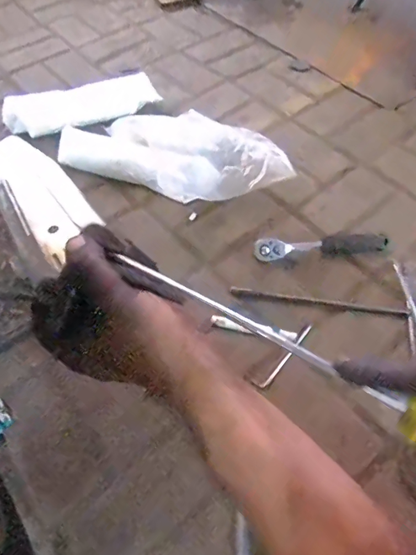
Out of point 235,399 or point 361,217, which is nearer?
point 235,399

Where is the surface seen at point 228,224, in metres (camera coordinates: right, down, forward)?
(0.040, -0.103, 0.822)

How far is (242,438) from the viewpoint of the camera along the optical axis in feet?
0.870

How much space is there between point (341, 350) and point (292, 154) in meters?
0.500

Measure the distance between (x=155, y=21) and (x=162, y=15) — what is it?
33mm

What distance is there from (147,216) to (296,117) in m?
0.454

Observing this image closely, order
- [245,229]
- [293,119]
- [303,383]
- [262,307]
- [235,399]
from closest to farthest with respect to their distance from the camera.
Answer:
[235,399]
[303,383]
[262,307]
[245,229]
[293,119]

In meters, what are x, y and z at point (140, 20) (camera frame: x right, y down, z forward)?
(-0.216, -0.821, 1.346)

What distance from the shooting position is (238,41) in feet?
4.135

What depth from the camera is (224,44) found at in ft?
4.188

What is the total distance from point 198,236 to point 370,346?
0.364 meters

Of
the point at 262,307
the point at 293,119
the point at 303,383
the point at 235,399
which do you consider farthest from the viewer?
the point at 293,119

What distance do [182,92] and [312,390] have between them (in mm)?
836

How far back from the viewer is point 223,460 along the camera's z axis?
0.864ft

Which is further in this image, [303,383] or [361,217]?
[361,217]

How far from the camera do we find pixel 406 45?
1.171 meters

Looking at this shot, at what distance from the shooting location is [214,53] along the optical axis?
1.262 meters

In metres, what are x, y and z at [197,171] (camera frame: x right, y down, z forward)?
(-0.021, -0.211, 0.835)

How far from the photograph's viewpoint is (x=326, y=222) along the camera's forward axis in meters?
0.842

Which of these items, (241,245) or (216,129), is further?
(216,129)

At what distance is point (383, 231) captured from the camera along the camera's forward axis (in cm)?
82.6

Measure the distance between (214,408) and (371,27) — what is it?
133.7 cm

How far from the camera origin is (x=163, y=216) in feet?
2.807
